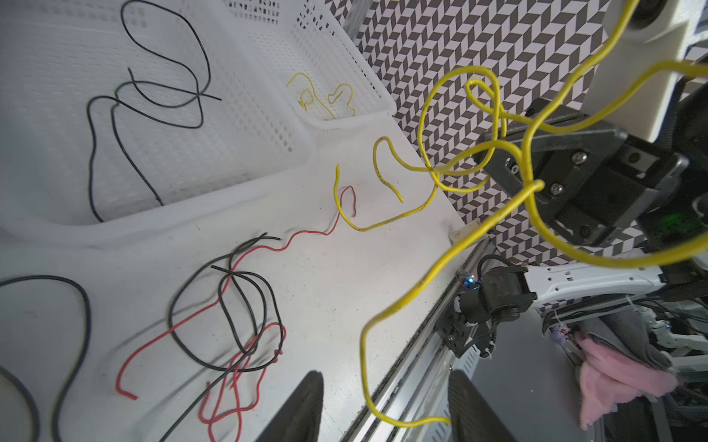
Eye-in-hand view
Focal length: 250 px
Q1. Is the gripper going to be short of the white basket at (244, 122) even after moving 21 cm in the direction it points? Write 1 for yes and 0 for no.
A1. 1

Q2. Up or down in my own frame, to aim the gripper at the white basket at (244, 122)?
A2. up

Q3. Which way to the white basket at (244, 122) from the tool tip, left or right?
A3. left

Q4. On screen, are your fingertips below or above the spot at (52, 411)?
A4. above

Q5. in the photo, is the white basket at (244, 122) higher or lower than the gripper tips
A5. higher

